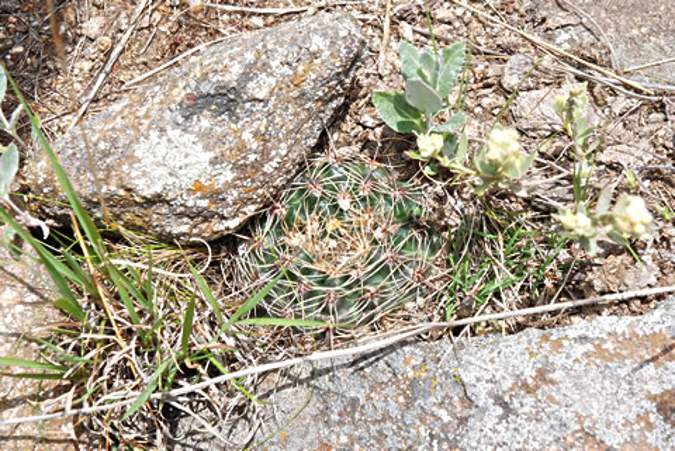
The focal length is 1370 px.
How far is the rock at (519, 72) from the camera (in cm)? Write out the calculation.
Opposite edges: (521, 53), (522, 90)
Physical size ≈ 2.2 cm
Size in pixels = √((522 - 521)² + (90 - 53)²) = 37 px
Distance from the camera = focal length × physical size / size in pixels = 1370 × 2.2 / 37 = 81.5 cm
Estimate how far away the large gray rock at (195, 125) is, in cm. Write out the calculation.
Opposite edges: (36, 215), (362, 28)
Physical size ≈ 20.8 cm
Size in pixels = √((362 - 36)² + (215 - 28)²) = 376 px
Distance from the camera = focal length × physical size / size in pixels = 1370 × 20.8 / 376 = 75.8 cm
